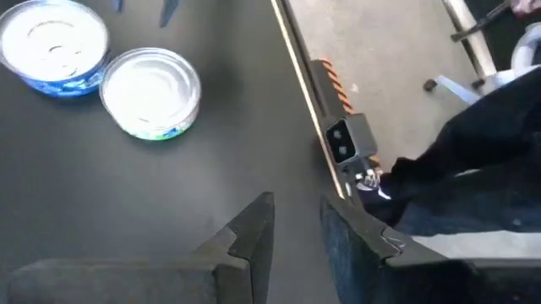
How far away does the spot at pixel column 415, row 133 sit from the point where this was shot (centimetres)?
Estimated at 142.8 cm.
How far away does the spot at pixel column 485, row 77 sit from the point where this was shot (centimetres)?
Estimated at 172.7 cm.
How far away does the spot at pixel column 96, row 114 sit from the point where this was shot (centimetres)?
Estimated at 26.2 cm.
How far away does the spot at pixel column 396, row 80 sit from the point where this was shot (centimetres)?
Estimated at 148.3 cm.
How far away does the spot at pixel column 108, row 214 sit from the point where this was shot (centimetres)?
Estimated at 24.2 cm.
